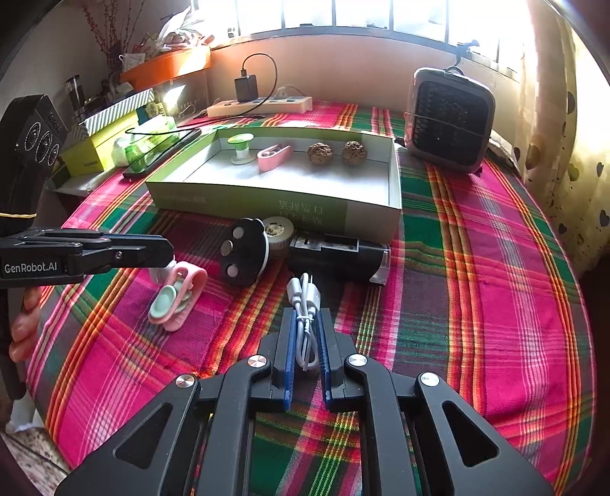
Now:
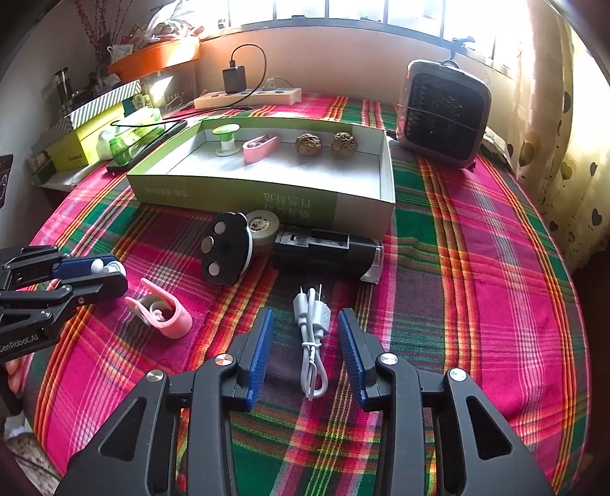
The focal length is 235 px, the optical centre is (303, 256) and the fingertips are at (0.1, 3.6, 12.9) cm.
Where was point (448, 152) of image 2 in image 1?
[455, 158]
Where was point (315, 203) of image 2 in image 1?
[327, 210]
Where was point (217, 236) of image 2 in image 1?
[236, 240]
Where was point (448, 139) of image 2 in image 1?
[455, 145]
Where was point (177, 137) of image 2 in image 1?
[192, 145]
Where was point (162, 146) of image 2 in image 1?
[178, 154]
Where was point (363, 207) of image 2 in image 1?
[372, 213]
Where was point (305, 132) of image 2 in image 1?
[317, 141]
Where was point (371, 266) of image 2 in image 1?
[379, 268]
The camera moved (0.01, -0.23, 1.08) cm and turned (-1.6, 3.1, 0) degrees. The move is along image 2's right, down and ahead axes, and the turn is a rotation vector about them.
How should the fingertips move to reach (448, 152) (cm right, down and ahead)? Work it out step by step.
Match in image 1: (455, 158)
Lens distortion: too large to triangulate
Depth by eye ≈ 23.4 cm
Right of the camera ≈ 18.4 cm
Down from the camera ≈ -13.0 cm
From the fingertips = (right, down, depth) − fingertips = (18.4, -13.0, 23.4) − (0.1, 3.6, 12.9) = (18.3, -16.6, 10.5) cm
Between the fingers? no
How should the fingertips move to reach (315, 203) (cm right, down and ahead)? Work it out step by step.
Match in image 1: (327, 210)
Lens distortion: small
With the camera's turn undone = (327, 210) rotated by (1.6, -3.1, 0) degrees = (314, 203)
Disparity in x = 314 − 315 = -1 px, too small to triangulate
Depth by eye ≈ 15.3 cm
Right of the camera = (x − centre x) × depth ÷ focal length = (315 − 303) × 15.3 ÷ 235 = 0.8 cm
Down from the camera = (y − centre y) × depth ÷ focal length = (203 − 256) × 15.3 ÷ 235 = -3.5 cm
From the fingertips = (right, down, depth) − fingertips = (0.8, -3.5, 15.3) − (0.1, 3.6, 12.9) = (0.7, -7.1, 2.4) cm
Between the fingers? no
